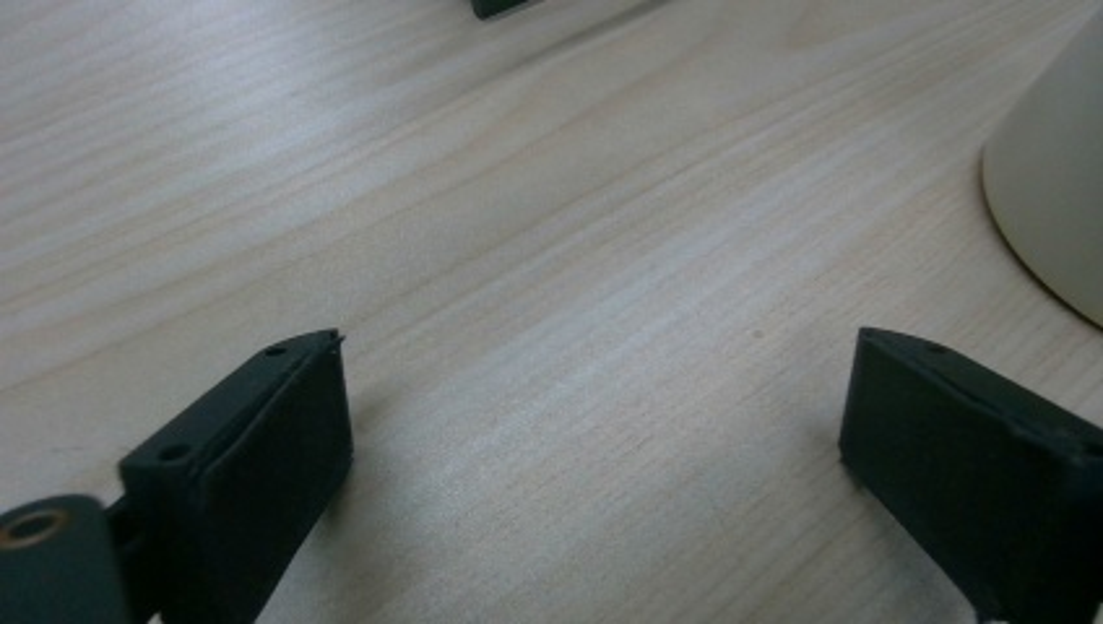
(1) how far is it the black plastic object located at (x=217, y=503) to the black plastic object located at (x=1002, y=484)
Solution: 3.7 in
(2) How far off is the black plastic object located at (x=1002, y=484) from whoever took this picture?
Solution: 2.7 in
